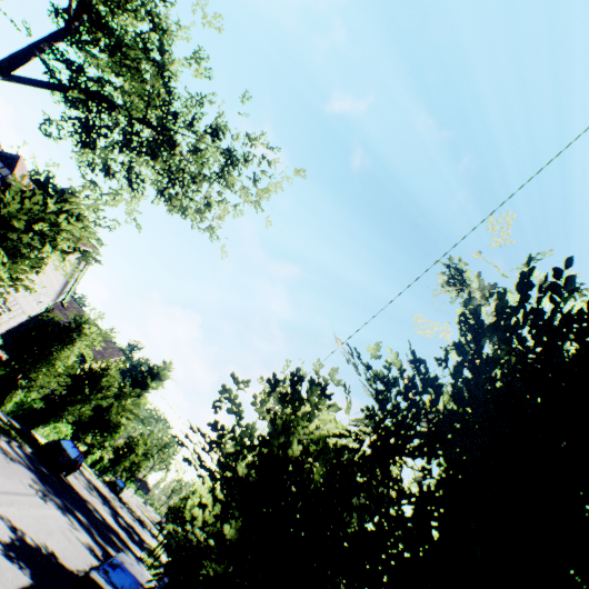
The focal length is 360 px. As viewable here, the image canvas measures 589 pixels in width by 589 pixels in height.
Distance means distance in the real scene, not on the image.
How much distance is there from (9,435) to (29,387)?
16.5ft

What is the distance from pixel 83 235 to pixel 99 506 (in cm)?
2608

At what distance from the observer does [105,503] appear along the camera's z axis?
31.5m

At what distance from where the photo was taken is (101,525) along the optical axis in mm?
22289

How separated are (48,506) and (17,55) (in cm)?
1800

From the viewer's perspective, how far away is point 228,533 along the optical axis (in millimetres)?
2770

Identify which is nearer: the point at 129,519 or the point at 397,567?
the point at 397,567

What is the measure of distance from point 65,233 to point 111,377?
1522 centimetres

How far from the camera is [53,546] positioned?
11845 mm

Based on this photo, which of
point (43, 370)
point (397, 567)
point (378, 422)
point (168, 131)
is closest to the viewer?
point (397, 567)

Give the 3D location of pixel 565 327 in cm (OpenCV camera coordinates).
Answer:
(144, 18, 187)

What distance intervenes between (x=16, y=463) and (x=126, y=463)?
32.0m

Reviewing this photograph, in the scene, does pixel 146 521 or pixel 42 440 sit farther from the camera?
pixel 146 521

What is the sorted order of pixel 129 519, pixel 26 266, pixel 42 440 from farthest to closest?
pixel 129 519 → pixel 42 440 → pixel 26 266

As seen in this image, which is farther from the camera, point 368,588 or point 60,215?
point 60,215

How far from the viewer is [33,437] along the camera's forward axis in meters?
24.2

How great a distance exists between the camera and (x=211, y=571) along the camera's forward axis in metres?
2.65

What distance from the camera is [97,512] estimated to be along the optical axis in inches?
958

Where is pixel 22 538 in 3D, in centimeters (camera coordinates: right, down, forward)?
(-775, 698, 1010)

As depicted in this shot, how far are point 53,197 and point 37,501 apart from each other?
39.1ft

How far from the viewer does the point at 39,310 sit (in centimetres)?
3521

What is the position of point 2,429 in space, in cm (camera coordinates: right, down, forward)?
(-1448, 674, 1769)

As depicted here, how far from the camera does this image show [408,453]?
8.51ft
